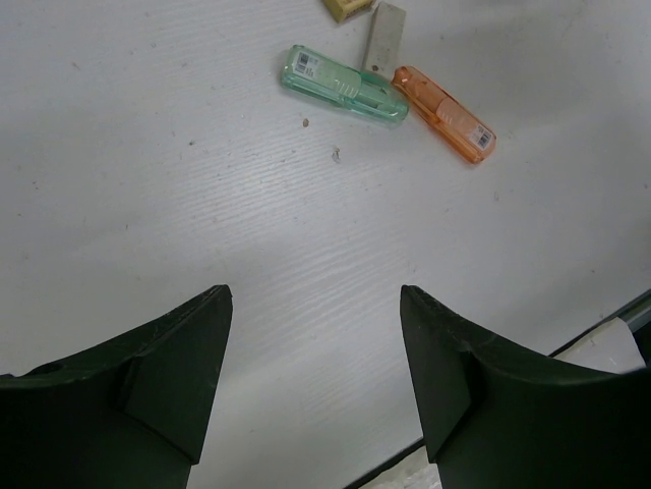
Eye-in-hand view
Is the robot hand farther left than the green case @ [344, 86]? Write 1 for yes and 0 for no.
1
which direction does the orange case @ [446, 114] have to move sideways to be centered in the pic?
left
Would a 100mm forward shift leave the gripper's fingertips short of the orange case @ [446, 114]? Write 1 for yes and 0 for no.
1
Would the fingertips overshoot the level of the green case @ [344, 86] were the gripper moved 350mm forward along its axis? Write 1 for yes and 0 for no.
1
